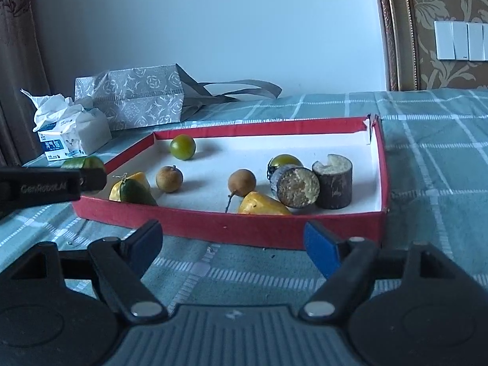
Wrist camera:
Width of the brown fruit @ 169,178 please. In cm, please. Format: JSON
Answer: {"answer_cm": 3.0}
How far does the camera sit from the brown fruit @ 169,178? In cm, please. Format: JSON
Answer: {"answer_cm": 31.0}
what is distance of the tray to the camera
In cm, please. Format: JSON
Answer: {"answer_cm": 21.8}
